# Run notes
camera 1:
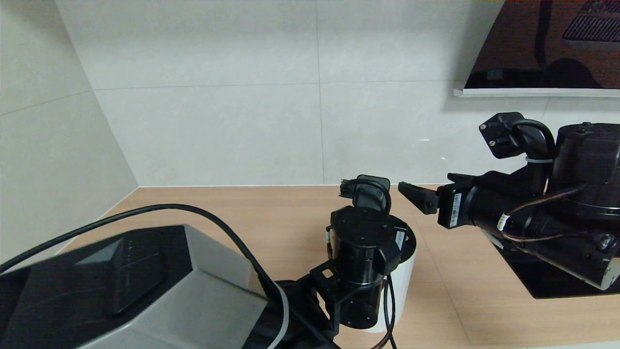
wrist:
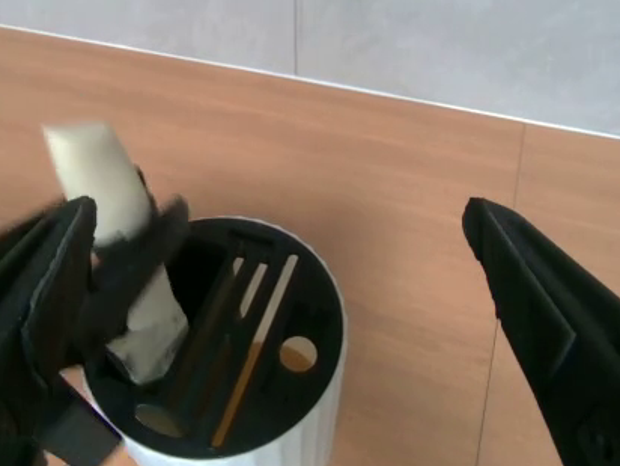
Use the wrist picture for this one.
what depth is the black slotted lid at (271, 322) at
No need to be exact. 28 cm
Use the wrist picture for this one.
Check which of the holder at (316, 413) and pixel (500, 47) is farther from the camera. pixel (500, 47)
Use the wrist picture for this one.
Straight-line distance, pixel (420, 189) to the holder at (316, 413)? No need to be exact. 42 cm
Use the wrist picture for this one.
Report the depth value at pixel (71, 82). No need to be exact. 77 cm
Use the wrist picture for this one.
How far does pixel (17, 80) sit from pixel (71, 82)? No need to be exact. 10 cm
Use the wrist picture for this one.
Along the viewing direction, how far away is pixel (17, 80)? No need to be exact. 78 cm
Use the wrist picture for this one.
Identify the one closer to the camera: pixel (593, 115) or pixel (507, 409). pixel (507, 409)
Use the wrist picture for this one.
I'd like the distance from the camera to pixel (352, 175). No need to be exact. 65 cm
